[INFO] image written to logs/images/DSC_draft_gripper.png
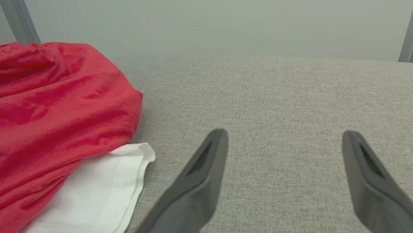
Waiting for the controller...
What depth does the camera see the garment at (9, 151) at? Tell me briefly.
20.3 centimetres.
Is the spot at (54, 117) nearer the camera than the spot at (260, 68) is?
Yes.
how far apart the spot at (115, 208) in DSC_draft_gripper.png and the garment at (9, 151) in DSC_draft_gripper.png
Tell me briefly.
Just about 7.2 centimetres.
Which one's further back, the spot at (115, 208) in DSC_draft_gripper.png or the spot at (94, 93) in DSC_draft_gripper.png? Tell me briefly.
The spot at (94, 93) in DSC_draft_gripper.png is further.
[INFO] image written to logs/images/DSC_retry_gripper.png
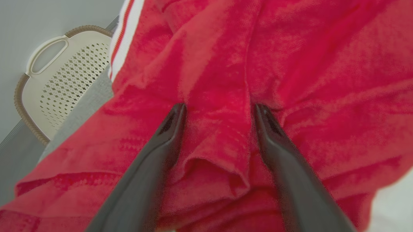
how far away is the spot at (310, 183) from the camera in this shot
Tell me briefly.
6.6 centimetres or so.
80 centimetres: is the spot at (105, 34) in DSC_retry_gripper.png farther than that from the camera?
No.
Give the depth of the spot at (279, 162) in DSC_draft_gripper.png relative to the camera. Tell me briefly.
Close to 23.1 centimetres.
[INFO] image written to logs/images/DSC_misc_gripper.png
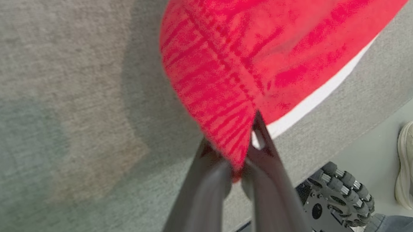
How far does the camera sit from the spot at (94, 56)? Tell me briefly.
Roughly 10.0 centimetres.
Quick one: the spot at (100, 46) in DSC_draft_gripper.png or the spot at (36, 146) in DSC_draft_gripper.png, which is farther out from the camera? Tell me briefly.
Looks like the spot at (100, 46) in DSC_draft_gripper.png.
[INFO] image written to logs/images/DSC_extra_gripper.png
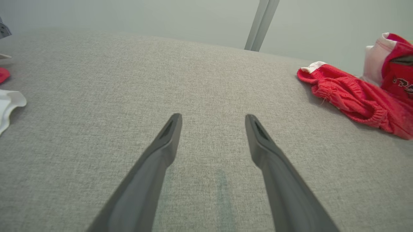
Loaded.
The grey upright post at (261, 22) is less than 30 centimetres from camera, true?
No.
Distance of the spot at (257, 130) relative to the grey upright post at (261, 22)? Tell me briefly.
67.4 centimetres
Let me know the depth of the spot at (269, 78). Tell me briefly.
Around 27.2 centimetres.
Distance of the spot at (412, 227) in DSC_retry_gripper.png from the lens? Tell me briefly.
Looks like 7.2 centimetres.
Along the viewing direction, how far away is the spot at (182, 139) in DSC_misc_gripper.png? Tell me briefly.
I'd estimate 12.4 centimetres.
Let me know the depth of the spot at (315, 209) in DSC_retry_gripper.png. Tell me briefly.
It's about 6.1 centimetres away.
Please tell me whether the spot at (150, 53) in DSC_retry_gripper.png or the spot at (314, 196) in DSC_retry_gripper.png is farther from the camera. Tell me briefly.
The spot at (150, 53) in DSC_retry_gripper.png is the more distant one.
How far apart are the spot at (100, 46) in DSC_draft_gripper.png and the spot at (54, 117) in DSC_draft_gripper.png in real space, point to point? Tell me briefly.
My estimate is 66.6 centimetres.
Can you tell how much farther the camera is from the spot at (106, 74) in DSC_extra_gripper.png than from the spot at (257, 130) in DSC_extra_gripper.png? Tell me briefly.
Close to 12.1 centimetres.
